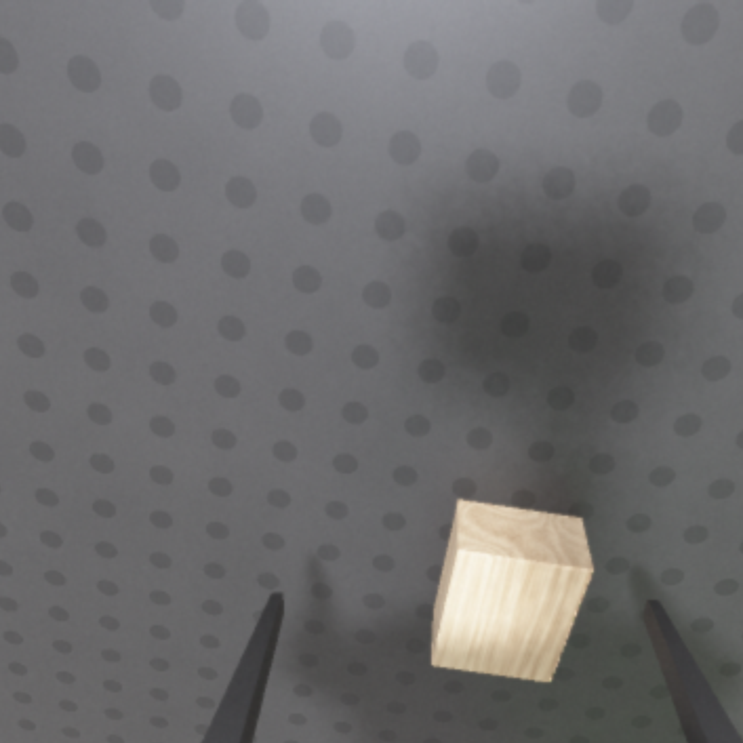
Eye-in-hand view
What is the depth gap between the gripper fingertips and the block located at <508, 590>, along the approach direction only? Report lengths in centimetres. 0.7
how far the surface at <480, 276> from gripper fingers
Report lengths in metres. 0.073
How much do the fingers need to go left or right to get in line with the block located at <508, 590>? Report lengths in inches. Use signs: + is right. 0.4
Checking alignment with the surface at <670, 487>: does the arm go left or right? right
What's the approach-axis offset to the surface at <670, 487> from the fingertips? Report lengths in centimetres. 2.4
